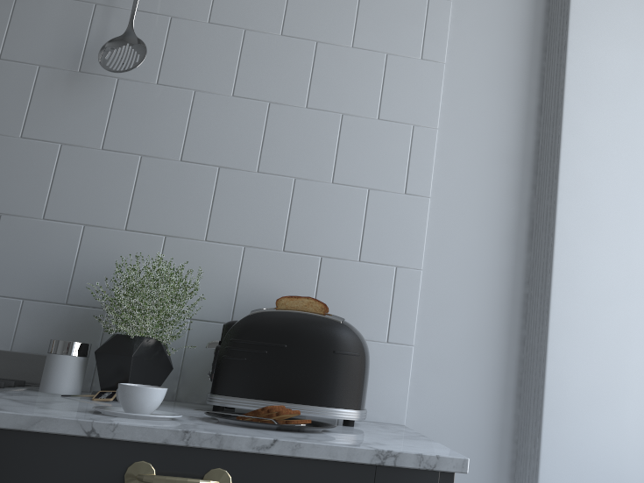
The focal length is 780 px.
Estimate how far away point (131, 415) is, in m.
1.13
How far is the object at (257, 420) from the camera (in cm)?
119.5
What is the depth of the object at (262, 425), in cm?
123.5
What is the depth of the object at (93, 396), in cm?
137.4
